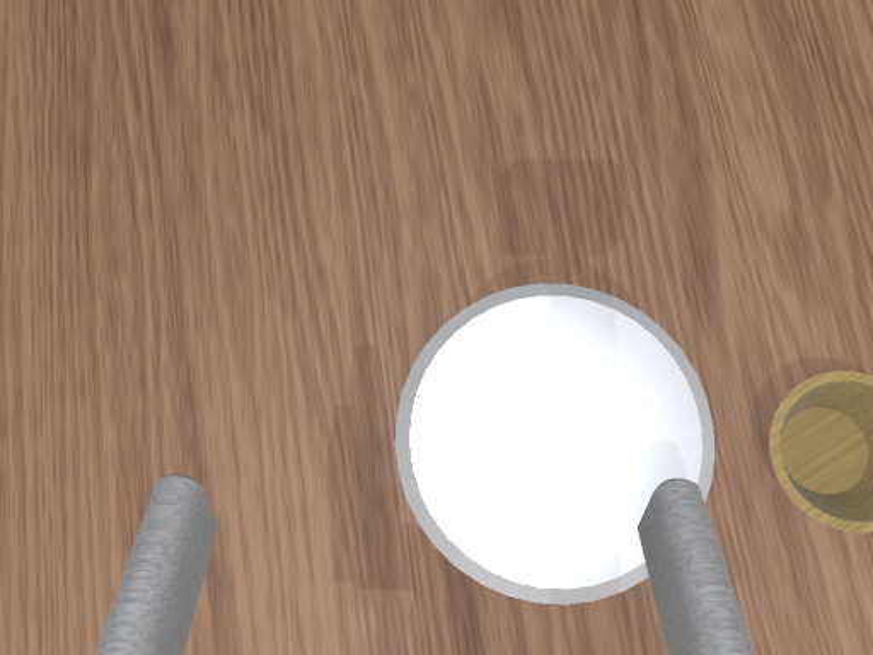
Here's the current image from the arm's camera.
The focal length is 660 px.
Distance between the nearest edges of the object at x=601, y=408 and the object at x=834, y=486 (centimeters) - 4.6 centimeters
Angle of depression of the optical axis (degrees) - 78 degrees
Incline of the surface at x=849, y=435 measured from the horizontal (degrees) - 1 degree
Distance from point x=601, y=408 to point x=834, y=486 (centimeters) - 14.8 centimeters
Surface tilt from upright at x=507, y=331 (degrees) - 90 degrees
